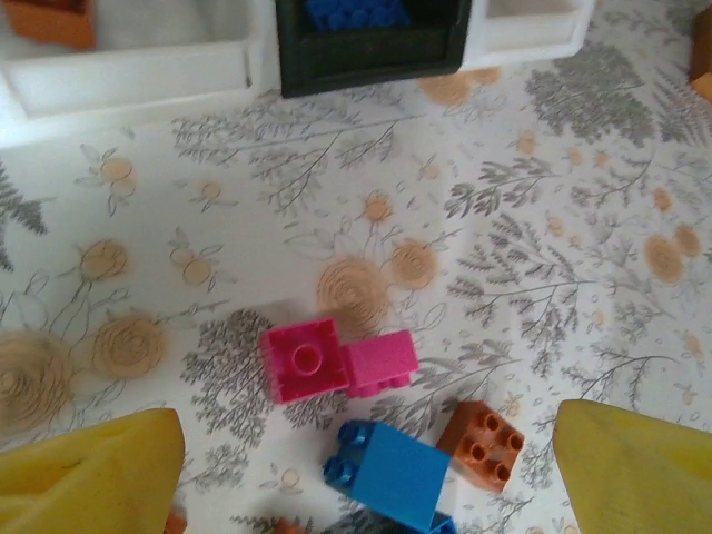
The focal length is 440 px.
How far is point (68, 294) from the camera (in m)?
0.180
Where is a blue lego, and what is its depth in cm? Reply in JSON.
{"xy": [389, 472], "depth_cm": 17.6}
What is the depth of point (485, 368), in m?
0.245
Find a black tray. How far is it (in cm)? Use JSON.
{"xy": [335, 60], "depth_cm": 21.9}
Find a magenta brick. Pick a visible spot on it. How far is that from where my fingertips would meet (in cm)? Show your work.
Where the fingertips would meet: at (368, 426), depth ≈ 9.4 cm
Magenta brick: at (382, 362), depth ≈ 18.9 cm
Forward = object depth - fingertip depth = 18.9 - 9.4 = 9.5 cm
Right of the fingertips ≈ 0.8 cm
Down from the fingertips ≈ 0.7 cm
Straight-line distance = sqrt(forward^2 + right^2 + down^2) = sqrt(9.5^2 + 0.8^2 + 0.7^2) = 9.6 cm
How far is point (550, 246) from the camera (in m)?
0.291
